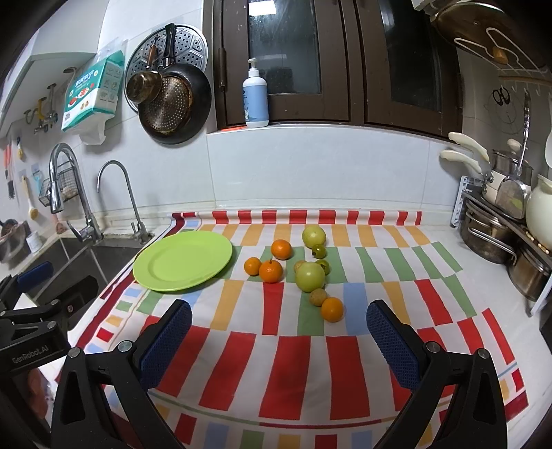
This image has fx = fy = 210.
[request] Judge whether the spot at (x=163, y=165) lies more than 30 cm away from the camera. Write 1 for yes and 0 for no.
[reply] 1
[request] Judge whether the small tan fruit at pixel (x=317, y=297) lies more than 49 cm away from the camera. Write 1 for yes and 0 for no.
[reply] 0
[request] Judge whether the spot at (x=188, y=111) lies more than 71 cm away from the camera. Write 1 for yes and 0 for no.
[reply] 0
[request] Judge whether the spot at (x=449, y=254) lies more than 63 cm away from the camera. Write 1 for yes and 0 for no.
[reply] 0
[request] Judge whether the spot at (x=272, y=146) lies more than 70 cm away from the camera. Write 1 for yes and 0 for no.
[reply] 0
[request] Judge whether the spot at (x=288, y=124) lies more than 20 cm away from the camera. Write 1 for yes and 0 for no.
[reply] 1
